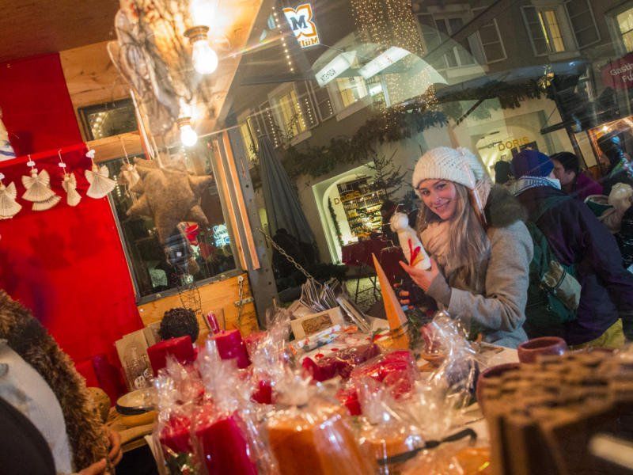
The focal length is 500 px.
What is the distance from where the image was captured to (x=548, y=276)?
2.00 metres

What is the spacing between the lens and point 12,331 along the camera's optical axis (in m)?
1.50

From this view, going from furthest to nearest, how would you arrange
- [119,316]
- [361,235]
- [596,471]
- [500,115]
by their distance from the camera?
1. [119,316]
2. [361,235]
3. [500,115]
4. [596,471]

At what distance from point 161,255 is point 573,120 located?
2668 millimetres

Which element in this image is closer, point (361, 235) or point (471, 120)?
point (471, 120)

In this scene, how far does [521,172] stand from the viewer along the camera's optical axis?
77.0 inches

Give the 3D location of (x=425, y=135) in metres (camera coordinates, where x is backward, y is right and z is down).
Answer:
(-2.32, 0.51, -0.47)

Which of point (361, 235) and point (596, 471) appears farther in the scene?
point (361, 235)

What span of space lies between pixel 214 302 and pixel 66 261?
3.34 ft

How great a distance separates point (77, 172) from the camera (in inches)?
130

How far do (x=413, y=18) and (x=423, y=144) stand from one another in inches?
24.1

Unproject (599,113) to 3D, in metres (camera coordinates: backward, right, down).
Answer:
(-1.76, 1.00, -0.44)

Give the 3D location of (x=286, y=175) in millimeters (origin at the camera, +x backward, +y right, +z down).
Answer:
(-3645, -223, -455)

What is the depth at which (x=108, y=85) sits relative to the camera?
357cm

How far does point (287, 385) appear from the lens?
0.97m

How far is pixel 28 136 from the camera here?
3.31 m

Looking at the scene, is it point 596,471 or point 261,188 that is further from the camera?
point 261,188

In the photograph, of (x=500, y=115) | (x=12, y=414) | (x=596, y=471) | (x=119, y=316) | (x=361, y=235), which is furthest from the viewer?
(x=119, y=316)

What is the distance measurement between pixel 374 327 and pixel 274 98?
1.88 meters

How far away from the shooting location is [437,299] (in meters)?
2.24

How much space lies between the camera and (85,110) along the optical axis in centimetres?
353

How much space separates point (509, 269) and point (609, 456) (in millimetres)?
1561

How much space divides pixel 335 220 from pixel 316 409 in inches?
91.0
